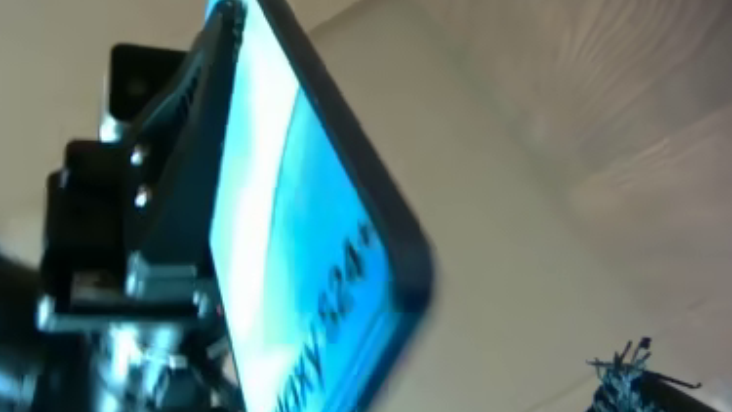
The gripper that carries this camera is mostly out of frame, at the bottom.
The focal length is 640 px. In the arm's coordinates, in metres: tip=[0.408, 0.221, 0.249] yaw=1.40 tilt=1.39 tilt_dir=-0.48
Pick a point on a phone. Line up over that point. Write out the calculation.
Phone: at (323, 254)
Where the gripper would land: (391, 334)
Offset right in the picture ~ -0.010 m
Offset up in the picture ~ -0.022 m (as if seen from straight overhead; perspective puts the point's pixel above the landing spot)
Picture right, in the arm's axes = (cos(yaw), sin(yaw)) = (cos(1.40), sin(1.40)) = (0.170, 0.985)
Picture up, in the arm's axes = (-sin(yaw), cos(yaw)) = (-0.985, 0.170)
Move = offset right * picture right + offset up * picture up = -0.010 * (0.170, 0.985) + (-0.022) * (-0.985, 0.170) = (0.020, -0.014) m
New position = tip + move = (0.408, 0.221) + (0.020, -0.014) = (0.428, 0.207) m
Length of the move = sqrt(0.020**2 + (-0.014)**2) = 0.024 m
Lined up before the move (within 0.02 m)? 0.024 >= 0.02, so no
